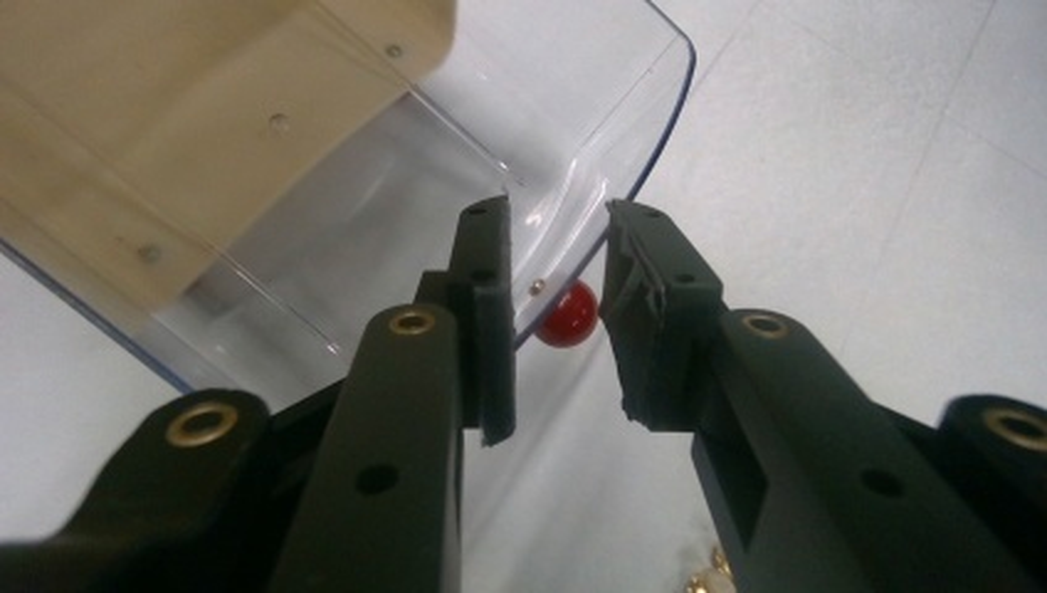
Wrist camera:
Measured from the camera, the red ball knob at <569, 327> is 16.0 cm away.
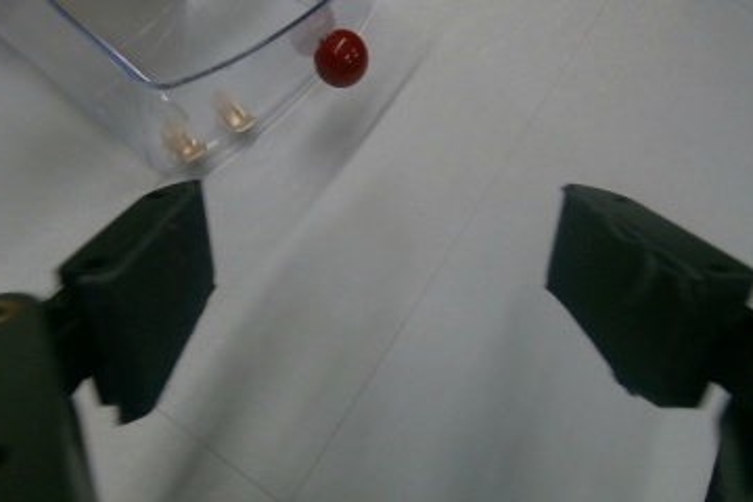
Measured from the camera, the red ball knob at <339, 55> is 13.9 cm away.
